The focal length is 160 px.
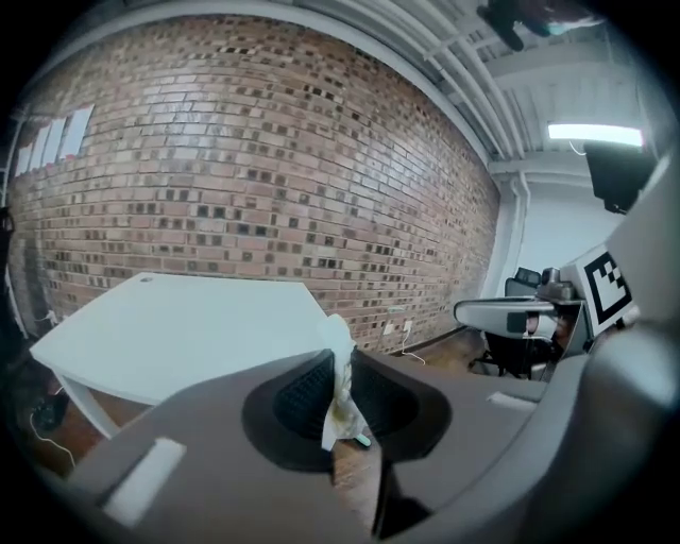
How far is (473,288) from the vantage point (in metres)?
1.917

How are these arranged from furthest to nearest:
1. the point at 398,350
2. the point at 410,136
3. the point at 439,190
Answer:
the point at 398,350 → the point at 439,190 → the point at 410,136

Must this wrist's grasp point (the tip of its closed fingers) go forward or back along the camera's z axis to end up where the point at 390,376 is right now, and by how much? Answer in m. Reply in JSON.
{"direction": "back", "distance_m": 0.043}

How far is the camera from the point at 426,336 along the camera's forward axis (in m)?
1.577

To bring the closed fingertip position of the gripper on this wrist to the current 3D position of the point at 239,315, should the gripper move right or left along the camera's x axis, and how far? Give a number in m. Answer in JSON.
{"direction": "left", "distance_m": 0.305}

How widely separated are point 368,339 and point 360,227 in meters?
0.820

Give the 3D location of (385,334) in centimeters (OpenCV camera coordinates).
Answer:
(37.1, 51.8, 122.5)

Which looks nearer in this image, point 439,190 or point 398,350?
point 439,190

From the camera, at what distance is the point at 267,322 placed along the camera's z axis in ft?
1.381

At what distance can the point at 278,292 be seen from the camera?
0.631m

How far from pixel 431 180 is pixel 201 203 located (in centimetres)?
145.7

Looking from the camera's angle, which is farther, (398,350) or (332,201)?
(398,350)

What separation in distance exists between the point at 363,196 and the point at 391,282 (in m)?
0.607

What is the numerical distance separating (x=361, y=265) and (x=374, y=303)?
0.310 meters

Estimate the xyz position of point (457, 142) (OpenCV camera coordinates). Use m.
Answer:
(1.153, -1.257, 1.097)

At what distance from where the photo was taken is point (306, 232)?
2.475 feet

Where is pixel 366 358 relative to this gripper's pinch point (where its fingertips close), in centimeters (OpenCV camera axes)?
(0.9, 0.2, -1.7)

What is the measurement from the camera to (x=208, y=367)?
22.5 cm

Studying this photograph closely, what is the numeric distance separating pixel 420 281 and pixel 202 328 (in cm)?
137.9

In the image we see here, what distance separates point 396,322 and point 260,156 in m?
1.414

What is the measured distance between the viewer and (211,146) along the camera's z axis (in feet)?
1.521

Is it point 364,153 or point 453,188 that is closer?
point 364,153

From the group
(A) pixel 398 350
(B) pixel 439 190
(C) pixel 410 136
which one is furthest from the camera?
(A) pixel 398 350

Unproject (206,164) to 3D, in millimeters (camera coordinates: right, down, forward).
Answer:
(-560, -450, 479)

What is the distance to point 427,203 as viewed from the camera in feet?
3.512

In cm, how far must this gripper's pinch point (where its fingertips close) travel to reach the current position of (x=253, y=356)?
29.4

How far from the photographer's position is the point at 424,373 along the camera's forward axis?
6.5cm
